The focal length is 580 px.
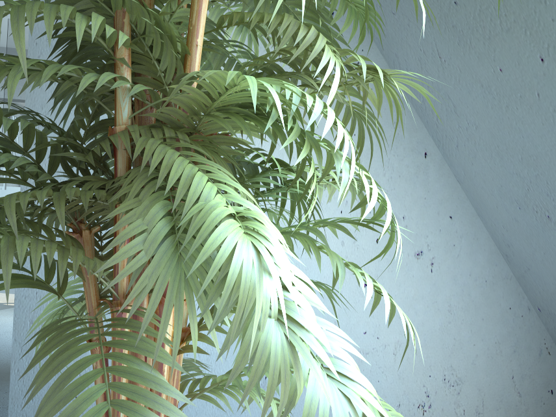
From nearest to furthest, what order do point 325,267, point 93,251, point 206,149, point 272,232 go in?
point 272,232 → point 206,149 → point 93,251 → point 325,267

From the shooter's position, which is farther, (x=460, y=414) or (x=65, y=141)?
(x=460, y=414)

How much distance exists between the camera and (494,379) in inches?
87.6

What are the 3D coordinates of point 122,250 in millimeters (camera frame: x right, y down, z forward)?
(-163, 44, 607)

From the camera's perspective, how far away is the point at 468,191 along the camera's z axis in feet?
7.05

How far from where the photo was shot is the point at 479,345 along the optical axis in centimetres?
221

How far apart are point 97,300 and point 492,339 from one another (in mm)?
1760

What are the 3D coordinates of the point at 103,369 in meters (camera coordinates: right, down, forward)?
(-0.20, 0.18, 0.67)

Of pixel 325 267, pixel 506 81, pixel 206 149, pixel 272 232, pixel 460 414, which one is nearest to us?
pixel 272 232

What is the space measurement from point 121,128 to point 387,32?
140cm

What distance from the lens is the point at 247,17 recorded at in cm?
85

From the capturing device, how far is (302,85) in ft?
3.04

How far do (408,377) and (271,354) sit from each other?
1.72 meters

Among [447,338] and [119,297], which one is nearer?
[119,297]

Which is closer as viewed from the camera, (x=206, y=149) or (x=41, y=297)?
(x=206, y=149)

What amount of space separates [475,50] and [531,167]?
0.40 metres

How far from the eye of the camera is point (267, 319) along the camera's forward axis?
0.58 meters

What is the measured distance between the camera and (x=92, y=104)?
0.87m

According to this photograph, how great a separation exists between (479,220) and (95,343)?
180 cm

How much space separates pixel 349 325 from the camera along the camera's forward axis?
208 cm

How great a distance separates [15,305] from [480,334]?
165cm

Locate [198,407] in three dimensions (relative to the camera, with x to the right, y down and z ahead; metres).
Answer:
(-0.27, 0.67, 1.96)

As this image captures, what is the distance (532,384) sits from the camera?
226 centimetres
